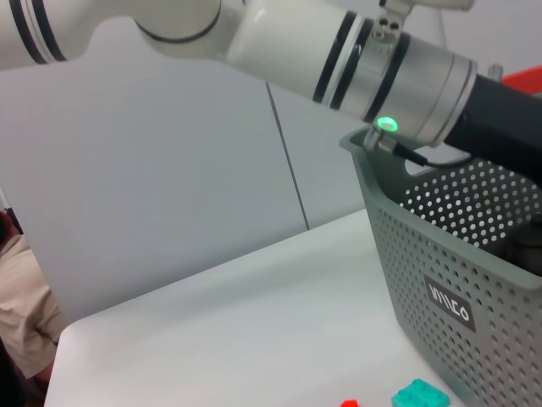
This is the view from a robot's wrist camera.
Depth estimate for the spot at pixel (388, 108), please. (Unit: m) 0.344 meters
Depth estimate for the spot at pixel (35, 114), please. (Unit: m) 0.665 meters
Depth estimate for the spot at pixel (105, 123), please. (Unit: m) 0.688 meters
Depth estimate for the spot at pixel (63, 253), please. (Unit: m) 0.725 meters
Depth estimate for the spot at pixel (276, 326), please. (Unit: m) 0.562 meters
